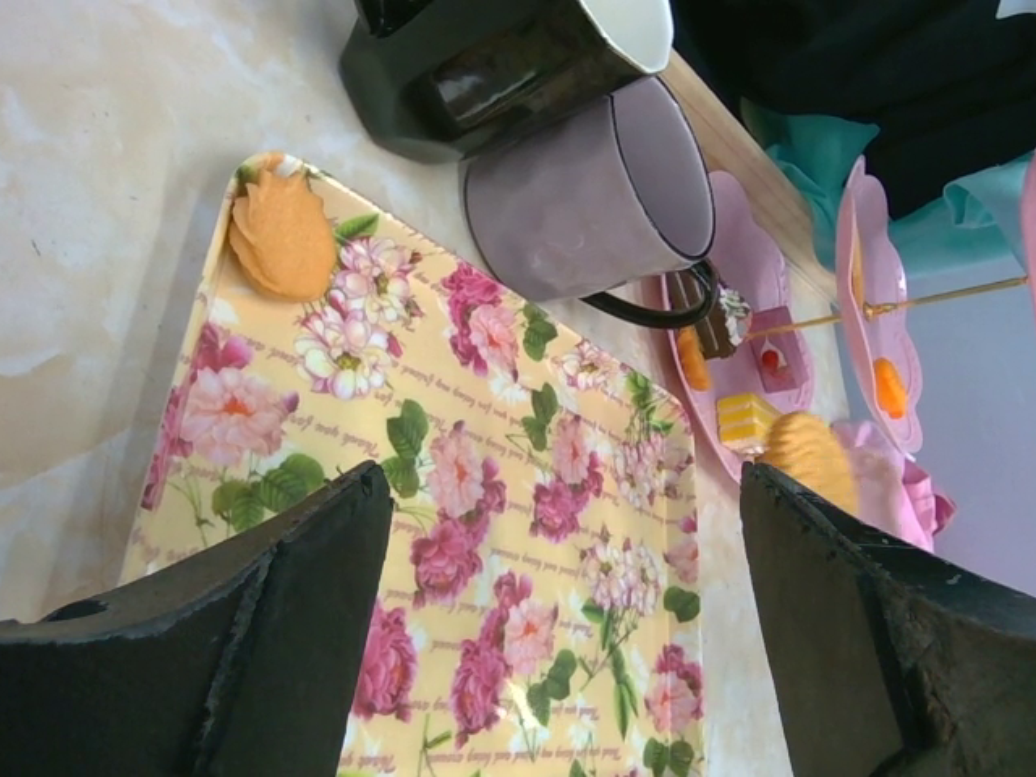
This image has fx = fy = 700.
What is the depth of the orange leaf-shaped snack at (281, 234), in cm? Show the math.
True span ≈ 4.0 cm
Edges: (255, 182), (314, 299)
Apparent span = √((314 − 255)² + (299 − 182)²) = 131 px
Distance from the camera = focal length × true span ÷ apparent span = 700 × 4.0 ÷ 131 = 21.4 cm
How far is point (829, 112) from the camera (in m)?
0.60
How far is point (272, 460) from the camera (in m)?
0.22
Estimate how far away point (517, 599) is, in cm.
28.7
